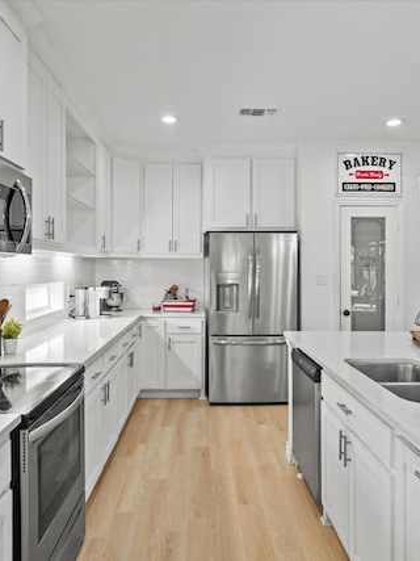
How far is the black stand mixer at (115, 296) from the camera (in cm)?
482.8
